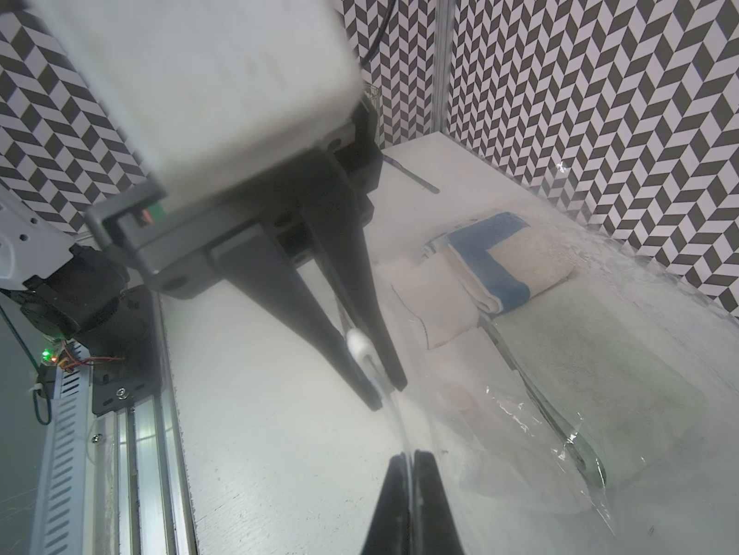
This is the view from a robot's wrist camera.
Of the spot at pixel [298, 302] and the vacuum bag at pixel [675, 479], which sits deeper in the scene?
the vacuum bag at pixel [675, 479]

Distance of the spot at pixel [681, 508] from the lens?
~11.5 inches

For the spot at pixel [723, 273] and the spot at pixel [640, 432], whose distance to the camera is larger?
the spot at pixel [723, 273]

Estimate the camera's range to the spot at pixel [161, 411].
~14.6 inches

